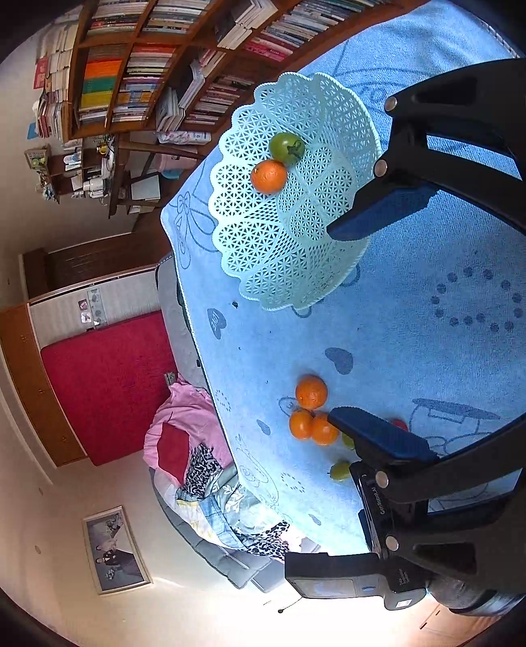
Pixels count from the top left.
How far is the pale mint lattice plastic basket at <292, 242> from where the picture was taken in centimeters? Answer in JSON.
{"value_cm": 24.9}
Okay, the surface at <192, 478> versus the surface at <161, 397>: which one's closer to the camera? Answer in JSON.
{"value": "surface at <192, 478>"}
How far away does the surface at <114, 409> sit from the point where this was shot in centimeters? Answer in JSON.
{"value_cm": 268.2}
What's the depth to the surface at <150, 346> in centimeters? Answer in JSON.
{"value_cm": 288.1}
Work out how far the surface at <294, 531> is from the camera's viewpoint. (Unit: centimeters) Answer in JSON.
{"value_cm": 96.6}
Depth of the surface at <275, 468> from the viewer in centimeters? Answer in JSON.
{"value_cm": 45.3}
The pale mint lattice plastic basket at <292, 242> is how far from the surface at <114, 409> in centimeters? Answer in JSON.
{"value_cm": 334.8}
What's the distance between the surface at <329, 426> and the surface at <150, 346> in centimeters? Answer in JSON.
{"value_cm": 301.9}
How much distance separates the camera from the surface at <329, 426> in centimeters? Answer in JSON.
{"value_cm": 27.4}
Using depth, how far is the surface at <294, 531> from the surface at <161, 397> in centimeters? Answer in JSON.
{"value_cm": 254.7}
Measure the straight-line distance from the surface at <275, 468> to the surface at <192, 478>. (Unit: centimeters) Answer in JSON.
{"value_cm": 119.1}
